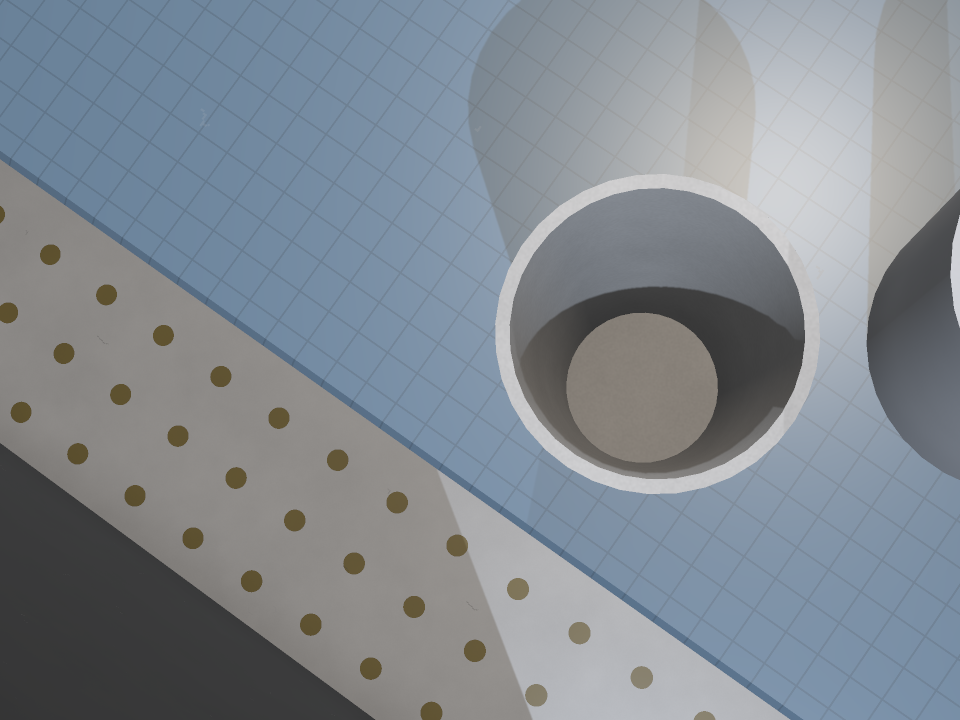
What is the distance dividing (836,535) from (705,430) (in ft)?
0.146

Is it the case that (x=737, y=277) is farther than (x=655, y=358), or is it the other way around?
(x=655, y=358)

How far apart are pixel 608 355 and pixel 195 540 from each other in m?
0.797

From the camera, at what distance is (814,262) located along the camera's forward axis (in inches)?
17.61

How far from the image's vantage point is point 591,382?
1.454 ft

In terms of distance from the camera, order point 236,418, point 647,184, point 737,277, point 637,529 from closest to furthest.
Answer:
1. point 647,184
2. point 737,277
3. point 637,529
4. point 236,418

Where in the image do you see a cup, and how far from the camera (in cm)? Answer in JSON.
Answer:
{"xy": [657, 334], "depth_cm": 44.4}

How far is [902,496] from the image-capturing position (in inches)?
17.24

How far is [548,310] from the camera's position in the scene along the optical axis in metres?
0.385

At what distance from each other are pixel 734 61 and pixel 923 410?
0.381 feet

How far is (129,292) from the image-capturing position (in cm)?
121.9

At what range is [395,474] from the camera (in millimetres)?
1189

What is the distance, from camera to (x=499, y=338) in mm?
340

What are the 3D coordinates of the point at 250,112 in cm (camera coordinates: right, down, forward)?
(-6.4, -6.9, 46.3)

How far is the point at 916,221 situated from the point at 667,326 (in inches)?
2.89

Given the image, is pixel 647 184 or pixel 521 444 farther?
pixel 521 444

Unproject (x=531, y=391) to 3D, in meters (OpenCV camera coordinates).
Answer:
(0.011, 0.007, 0.358)

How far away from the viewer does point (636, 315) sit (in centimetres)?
44.5
